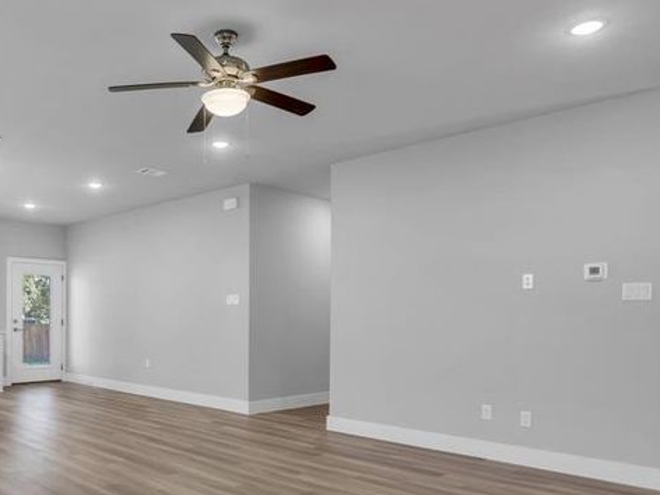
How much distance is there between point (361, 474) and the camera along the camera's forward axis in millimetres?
4569

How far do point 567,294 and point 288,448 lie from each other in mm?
2695

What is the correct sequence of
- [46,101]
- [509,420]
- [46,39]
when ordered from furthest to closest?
1. [509,420]
2. [46,101]
3. [46,39]

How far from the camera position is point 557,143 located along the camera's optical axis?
5220 mm

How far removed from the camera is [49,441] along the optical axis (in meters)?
5.22

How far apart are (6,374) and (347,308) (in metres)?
6.57

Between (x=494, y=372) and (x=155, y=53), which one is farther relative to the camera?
(x=494, y=372)

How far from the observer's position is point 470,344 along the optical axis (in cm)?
546

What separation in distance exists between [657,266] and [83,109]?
4511 millimetres

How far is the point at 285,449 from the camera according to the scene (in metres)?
5.31

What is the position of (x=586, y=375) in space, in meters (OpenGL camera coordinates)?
(1.91, -1.00, -4.89)

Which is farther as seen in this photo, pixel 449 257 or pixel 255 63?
pixel 449 257

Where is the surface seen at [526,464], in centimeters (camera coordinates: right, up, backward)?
(155, -179, -506)

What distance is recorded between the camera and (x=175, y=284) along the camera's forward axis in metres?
8.19

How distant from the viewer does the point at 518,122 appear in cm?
542

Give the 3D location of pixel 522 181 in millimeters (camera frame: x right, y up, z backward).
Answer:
(1561, 544, -5369)

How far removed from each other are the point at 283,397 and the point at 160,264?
2.73m

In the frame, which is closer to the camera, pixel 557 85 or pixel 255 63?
pixel 255 63

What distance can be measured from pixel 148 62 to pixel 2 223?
7.30 metres

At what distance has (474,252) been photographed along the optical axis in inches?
218

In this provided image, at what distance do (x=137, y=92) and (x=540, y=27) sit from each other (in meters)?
2.66

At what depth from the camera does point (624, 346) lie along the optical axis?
4.78m

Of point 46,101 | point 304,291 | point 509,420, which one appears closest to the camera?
point 46,101
